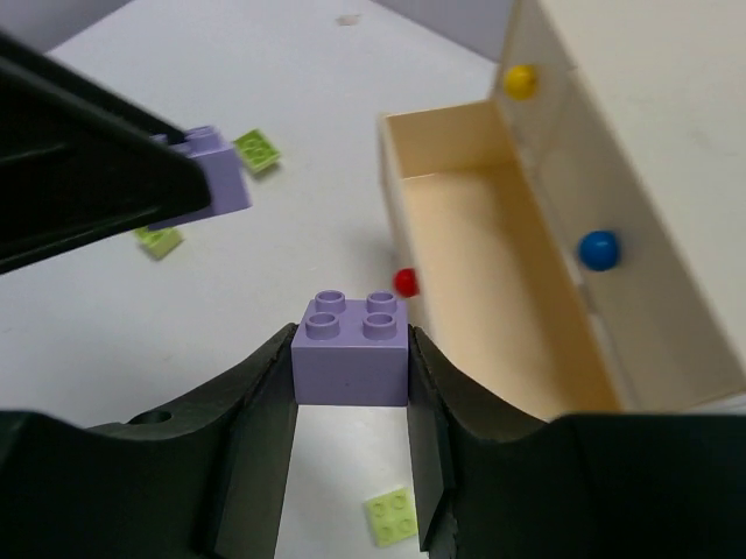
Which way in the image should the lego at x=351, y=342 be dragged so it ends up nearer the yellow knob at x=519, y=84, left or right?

right

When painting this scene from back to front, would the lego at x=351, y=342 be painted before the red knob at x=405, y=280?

no

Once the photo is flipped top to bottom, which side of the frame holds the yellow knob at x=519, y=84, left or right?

right

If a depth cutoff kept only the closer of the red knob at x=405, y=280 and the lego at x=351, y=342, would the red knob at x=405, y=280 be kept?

no

